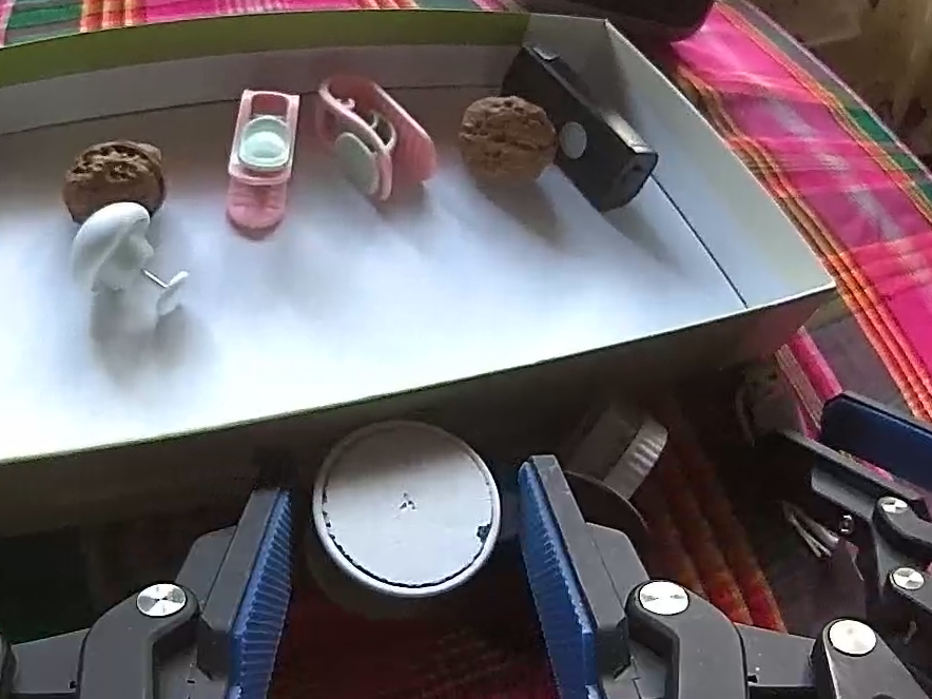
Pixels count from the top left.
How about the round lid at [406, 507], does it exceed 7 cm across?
Nope
